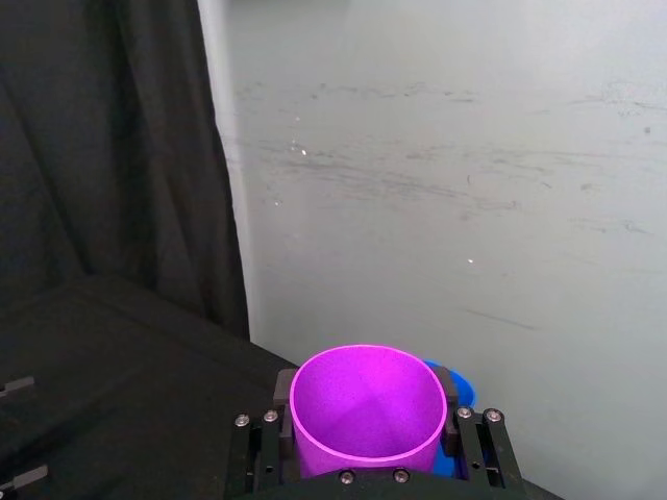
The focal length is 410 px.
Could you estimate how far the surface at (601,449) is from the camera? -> Approx. 62.4 centimeters
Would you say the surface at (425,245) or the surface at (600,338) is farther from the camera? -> The surface at (425,245)
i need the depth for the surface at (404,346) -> Approx. 78.8 centimeters
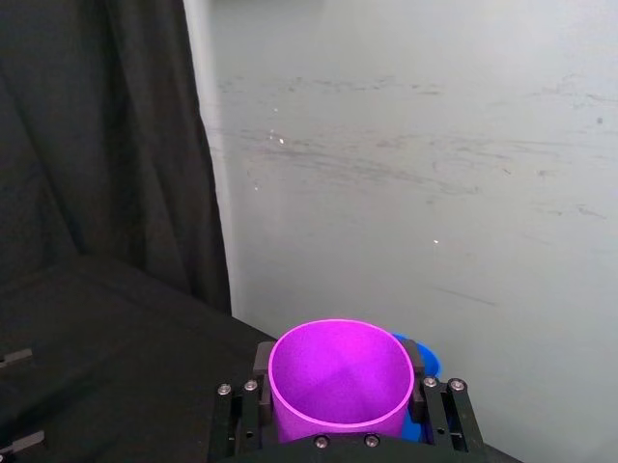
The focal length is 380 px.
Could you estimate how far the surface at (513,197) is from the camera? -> Approx. 53.4 centimeters
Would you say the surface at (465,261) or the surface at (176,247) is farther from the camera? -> The surface at (176,247)
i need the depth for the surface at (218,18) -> Approx. 72.4 centimeters
